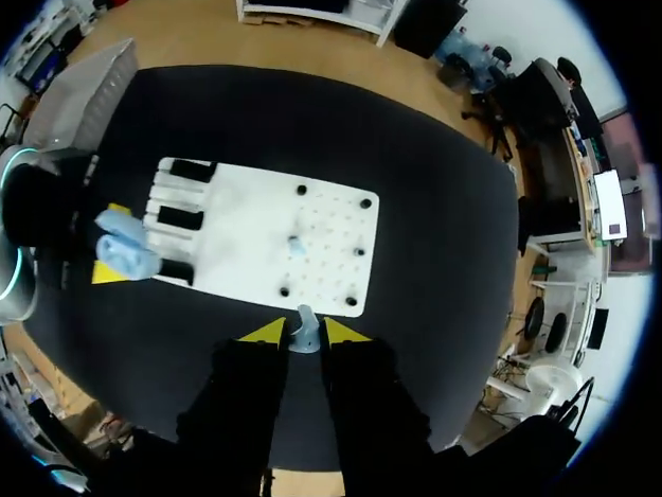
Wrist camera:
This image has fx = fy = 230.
- Checking: how far is the board seen at x=328, y=263 from my camera right now?
Options: 11 inches | 6 inches
- 11 inches
- What's the camera depth reading for pixel x=497, y=314?
Options: 13 inches | 9 inches
- 13 inches
- What's the z-distance of pixel x=197, y=114 from the camera?
Options: 6 inches | 9 inches | 14 inches
- 9 inches
